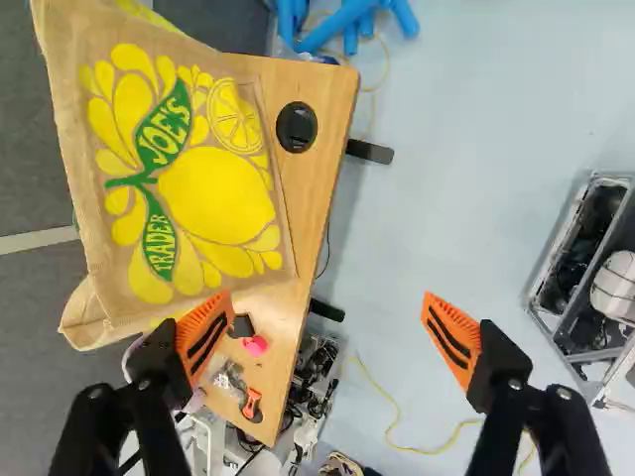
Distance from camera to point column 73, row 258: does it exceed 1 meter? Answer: no
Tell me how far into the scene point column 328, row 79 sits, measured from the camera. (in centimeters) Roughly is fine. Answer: around 42 centimeters
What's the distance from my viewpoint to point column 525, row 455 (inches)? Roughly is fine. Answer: around 47 inches
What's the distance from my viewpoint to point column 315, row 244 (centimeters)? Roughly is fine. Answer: around 52 centimeters
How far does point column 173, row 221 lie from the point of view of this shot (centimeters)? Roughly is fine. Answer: around 38 centimeters
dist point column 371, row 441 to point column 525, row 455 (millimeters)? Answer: around 830 millimeters
